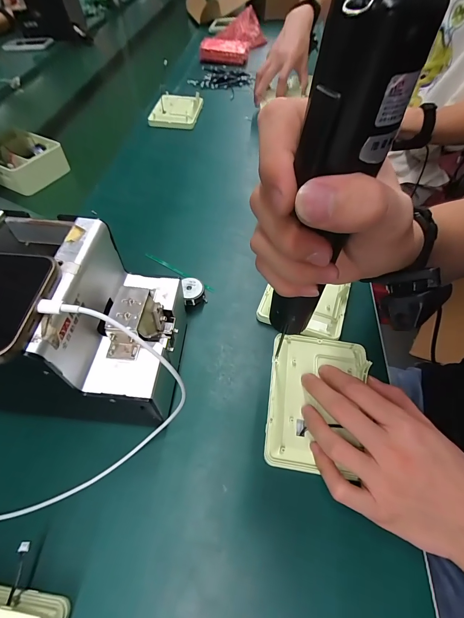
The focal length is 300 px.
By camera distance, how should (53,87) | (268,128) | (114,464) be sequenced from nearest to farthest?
(268,128) < (114,464) < (53,87)

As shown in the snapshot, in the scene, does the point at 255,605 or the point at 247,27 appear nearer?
the point at 255,605

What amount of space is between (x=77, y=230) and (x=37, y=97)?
49.50 inches

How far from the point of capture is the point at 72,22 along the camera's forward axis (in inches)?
37.44

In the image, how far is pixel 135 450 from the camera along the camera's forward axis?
27.5 cm

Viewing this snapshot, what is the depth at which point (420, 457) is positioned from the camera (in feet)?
0.746

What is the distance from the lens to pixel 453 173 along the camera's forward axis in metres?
0.805

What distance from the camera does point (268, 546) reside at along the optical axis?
240 millimetres

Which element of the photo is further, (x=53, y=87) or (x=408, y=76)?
(x=53, y=87)

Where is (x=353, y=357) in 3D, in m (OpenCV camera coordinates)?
(0.130, 0.052, 0.319)

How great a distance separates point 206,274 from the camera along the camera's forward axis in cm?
40.9

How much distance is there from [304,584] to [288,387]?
0.150 meters

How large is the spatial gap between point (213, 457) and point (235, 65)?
1.014 m

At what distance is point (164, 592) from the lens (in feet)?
0.734

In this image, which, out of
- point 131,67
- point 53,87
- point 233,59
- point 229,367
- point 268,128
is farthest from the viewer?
point 131,67

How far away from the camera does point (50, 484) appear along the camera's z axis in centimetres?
26.0

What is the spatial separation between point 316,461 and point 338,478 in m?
0.025

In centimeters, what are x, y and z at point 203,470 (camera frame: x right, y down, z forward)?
(-2.6, 14.5, 26.9)

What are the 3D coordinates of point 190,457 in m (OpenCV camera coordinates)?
(-0.038, 0.136, 0.274)

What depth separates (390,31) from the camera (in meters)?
0.095

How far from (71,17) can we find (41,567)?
1378 mm

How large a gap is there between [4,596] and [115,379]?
16.3 cm

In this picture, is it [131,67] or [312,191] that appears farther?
[131,67]
